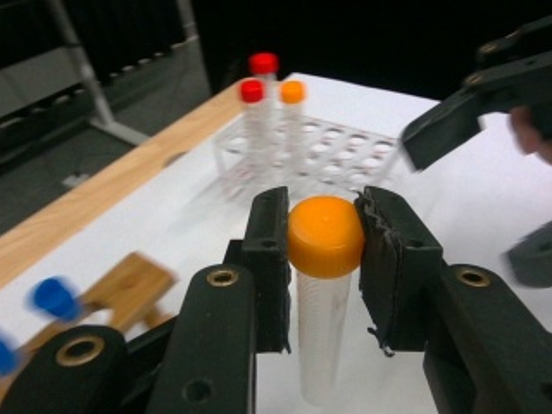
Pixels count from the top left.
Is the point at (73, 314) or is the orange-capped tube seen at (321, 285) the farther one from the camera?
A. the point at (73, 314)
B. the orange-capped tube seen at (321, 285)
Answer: A
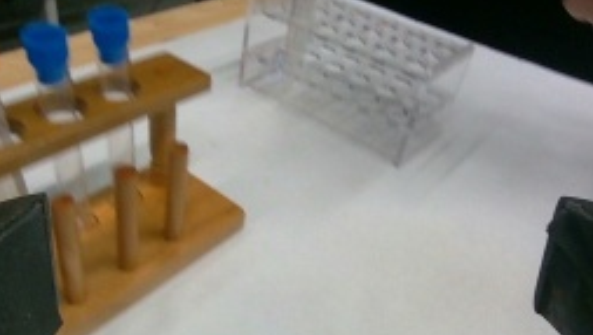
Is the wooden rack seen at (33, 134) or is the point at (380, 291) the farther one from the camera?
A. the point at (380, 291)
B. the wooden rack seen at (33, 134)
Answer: A
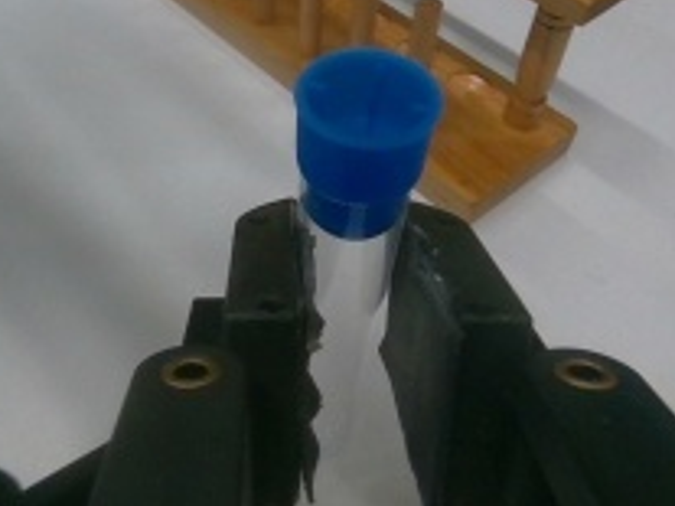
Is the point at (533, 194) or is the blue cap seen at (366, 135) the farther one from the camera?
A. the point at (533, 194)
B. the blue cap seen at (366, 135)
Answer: A
